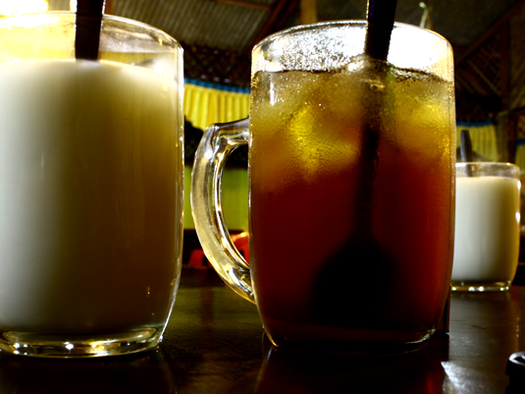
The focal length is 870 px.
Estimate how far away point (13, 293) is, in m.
0.312
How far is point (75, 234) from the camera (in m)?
0.307
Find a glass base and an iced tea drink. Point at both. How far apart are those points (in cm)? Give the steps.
Glass base: pixel (76, 344), depth ≈ 31.0 cm
Iced tea drink: pixel (349, 187), depth ≈ 31.2 cm
Difference in the image plane ≈ 11.2 cm
Depth difference = 31.2 - 31.0 = 0.2 cm
Total distance = sqrt(difference in the image plane^2 + depth difference^2) = sqrt(11.2^2 + 0.2^2) = 11.2 cm
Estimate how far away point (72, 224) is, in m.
0.308
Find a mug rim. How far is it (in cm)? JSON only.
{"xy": [68, 15], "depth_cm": 31.7}
